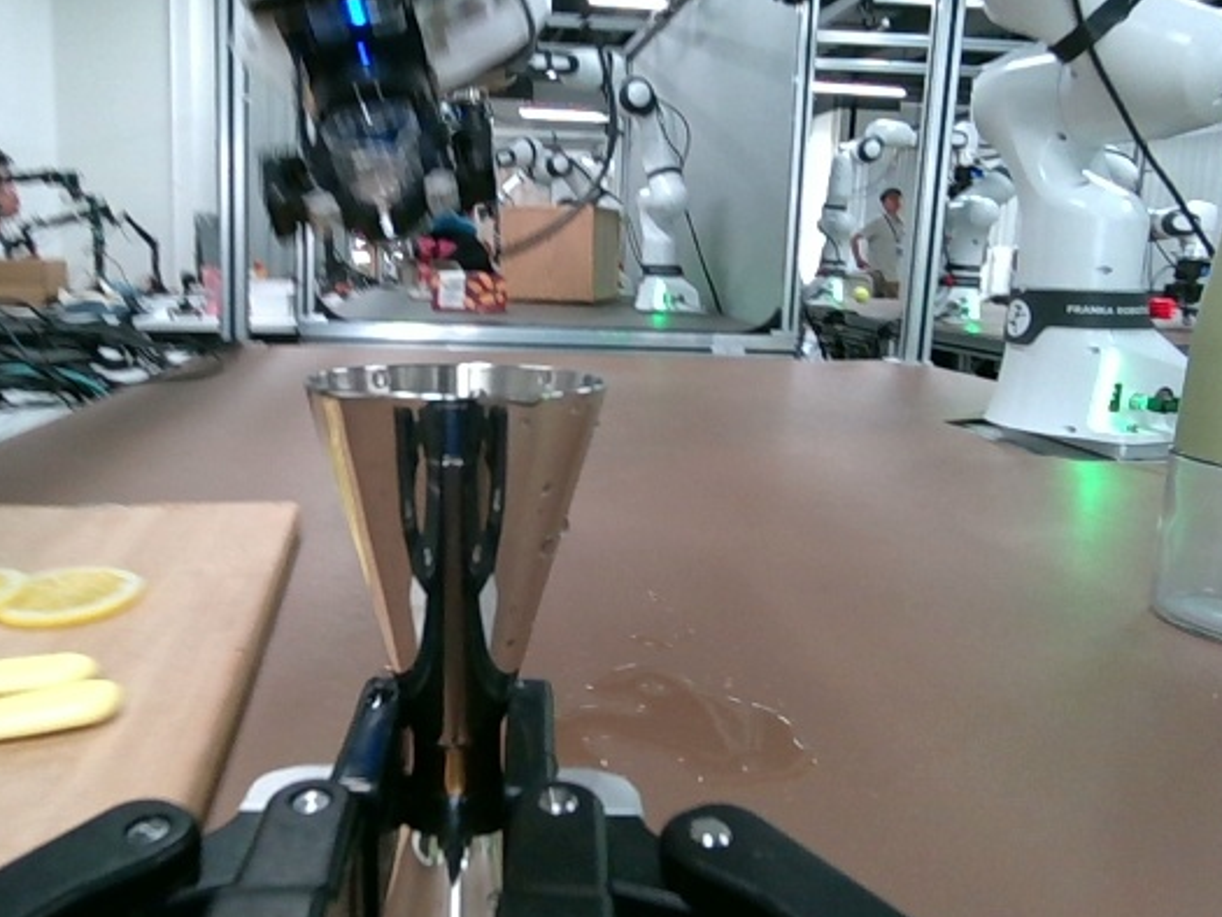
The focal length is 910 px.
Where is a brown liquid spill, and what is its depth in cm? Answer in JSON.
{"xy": [641, 718], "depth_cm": 33.1}
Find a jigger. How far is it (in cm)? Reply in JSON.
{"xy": [462, 457], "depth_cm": 11.8}
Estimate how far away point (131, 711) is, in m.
0.29
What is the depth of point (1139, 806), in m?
0.28
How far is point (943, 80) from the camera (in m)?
1.46
